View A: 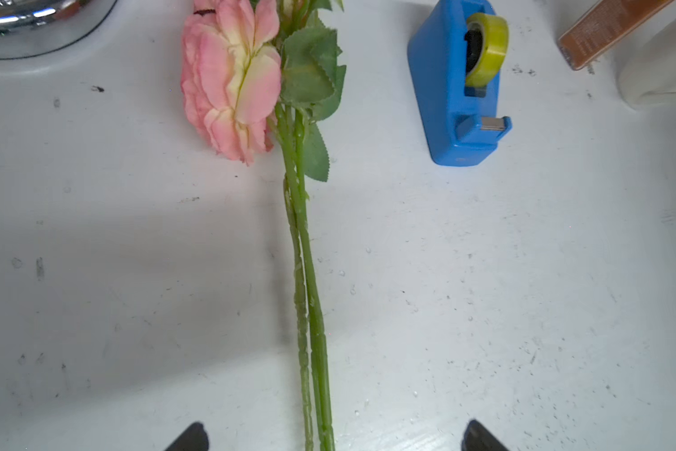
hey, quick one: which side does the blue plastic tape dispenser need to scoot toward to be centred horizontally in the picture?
left
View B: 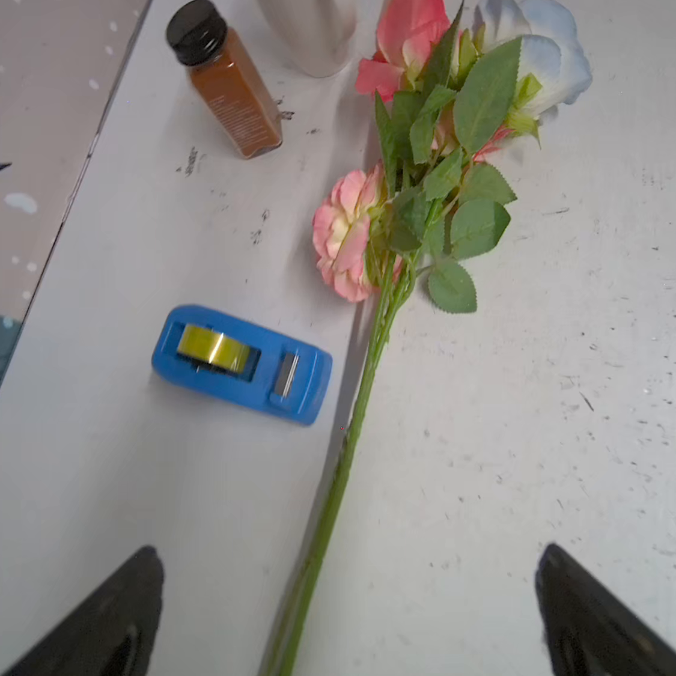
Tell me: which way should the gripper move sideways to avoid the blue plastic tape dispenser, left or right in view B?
right
